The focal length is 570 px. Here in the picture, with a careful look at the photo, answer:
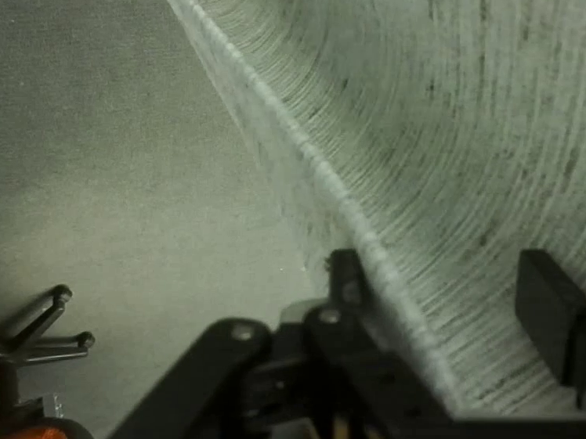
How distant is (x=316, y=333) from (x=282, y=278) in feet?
8.420

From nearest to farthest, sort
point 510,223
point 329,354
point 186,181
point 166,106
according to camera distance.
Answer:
1. point 329,354
2. point 510,223
3. point 166,106
4. point 186,181

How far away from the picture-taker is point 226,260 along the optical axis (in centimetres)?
243.3

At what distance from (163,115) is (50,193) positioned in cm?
44.3

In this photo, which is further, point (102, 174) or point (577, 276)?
point (102, 174)

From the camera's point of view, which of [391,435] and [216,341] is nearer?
[391,435]

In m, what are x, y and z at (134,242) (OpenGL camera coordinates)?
(-0.582, -0.086, -2.165)

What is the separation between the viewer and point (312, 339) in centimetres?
11.8

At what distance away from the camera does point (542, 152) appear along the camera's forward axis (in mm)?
167

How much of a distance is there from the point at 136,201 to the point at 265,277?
31.39 inches

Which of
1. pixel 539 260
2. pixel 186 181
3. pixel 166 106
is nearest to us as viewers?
pixel 539 260

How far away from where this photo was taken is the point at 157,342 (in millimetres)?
2681

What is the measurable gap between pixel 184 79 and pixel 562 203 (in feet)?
5.546

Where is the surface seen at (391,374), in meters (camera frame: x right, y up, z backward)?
(0.017, -0.026, -0.097)

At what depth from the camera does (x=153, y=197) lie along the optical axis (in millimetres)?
2042

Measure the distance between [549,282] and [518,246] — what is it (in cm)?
2.9

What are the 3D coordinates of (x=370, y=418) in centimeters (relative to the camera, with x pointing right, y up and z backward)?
(1.2, -3.1, -8.8)

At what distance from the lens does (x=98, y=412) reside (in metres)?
2.918

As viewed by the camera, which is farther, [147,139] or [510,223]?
[147,139]

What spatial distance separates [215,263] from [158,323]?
0.411m

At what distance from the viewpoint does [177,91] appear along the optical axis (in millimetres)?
1772

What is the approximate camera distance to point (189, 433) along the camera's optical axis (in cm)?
9.2

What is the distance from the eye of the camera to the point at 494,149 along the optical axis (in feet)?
0.588
